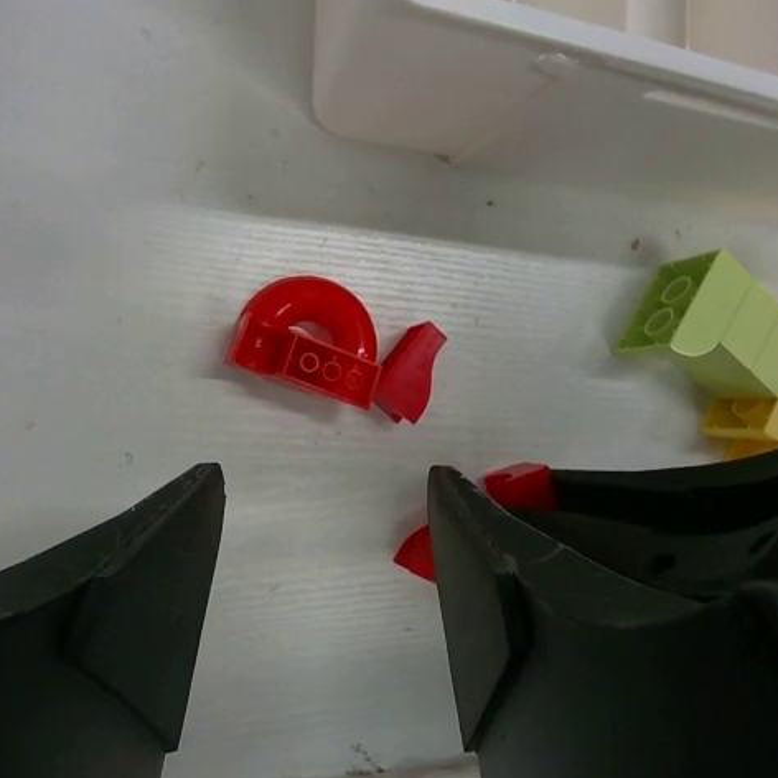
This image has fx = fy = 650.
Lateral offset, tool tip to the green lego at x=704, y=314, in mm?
right: 137 millimeters

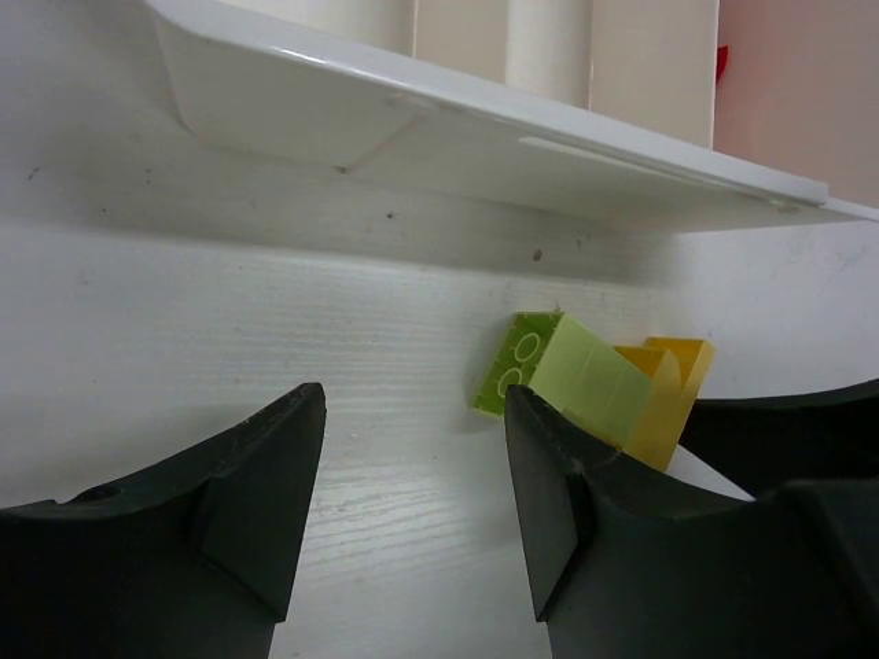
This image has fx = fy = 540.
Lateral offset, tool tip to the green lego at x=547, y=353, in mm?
right: 45 millimeters

